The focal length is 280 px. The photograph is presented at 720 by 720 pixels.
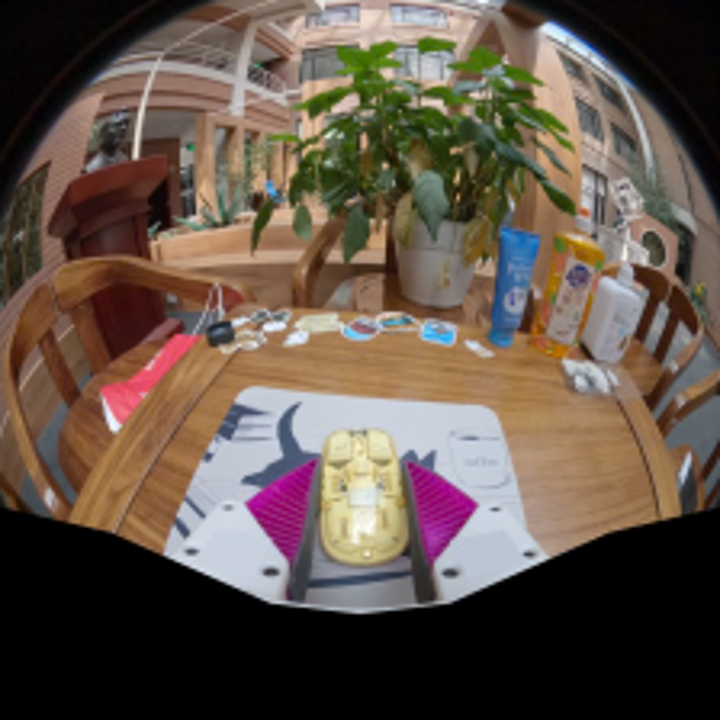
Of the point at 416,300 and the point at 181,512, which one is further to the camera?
the point at 416,300

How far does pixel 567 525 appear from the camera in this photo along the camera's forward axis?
14.5 cm

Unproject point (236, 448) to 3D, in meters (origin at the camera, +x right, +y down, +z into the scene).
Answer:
(-0.106, 0.076, 0.216)

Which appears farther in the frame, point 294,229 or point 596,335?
point 294,229

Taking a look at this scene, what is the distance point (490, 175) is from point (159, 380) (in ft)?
2.651

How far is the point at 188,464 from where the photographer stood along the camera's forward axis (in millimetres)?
197

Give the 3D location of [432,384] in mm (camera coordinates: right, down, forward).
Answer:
(77, 26, 293)

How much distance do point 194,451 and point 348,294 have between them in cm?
77.3

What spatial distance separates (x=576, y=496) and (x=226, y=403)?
0.348 m

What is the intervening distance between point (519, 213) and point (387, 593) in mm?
1690

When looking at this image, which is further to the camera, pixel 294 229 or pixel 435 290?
pixel 294 229

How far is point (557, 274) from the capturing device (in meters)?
0.289

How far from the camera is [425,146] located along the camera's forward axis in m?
0.554

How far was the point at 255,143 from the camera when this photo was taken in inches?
180.47

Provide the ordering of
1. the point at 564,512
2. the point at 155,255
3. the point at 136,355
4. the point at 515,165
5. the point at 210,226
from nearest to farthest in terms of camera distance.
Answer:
the point at 564,512
the point at 515,165
the point at 136,355
the point at 155,255
the point at 210,226

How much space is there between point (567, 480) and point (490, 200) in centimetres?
71.1

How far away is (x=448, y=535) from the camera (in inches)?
3.43

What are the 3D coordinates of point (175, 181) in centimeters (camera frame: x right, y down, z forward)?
(-357.9, -343.1, 363.7)

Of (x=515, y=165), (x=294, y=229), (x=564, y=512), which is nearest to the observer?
(x=564, y=512)

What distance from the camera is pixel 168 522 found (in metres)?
0.148

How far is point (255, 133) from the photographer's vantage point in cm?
443.5

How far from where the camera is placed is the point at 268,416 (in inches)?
9.82

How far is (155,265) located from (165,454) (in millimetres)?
656
